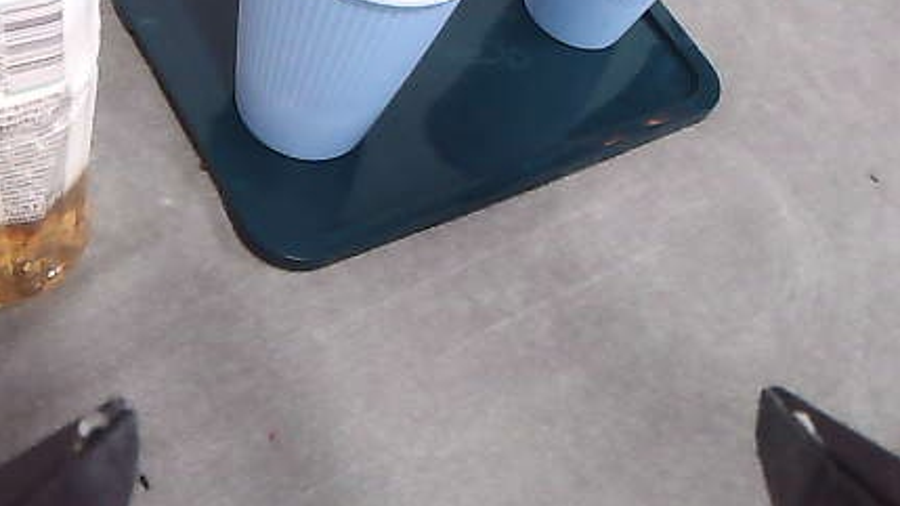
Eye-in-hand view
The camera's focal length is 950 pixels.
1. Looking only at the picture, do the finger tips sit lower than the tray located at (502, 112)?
yes
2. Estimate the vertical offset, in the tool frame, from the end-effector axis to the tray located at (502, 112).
down by 47 mm
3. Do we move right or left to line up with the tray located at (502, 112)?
right
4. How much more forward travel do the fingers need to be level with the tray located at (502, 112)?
315 mm
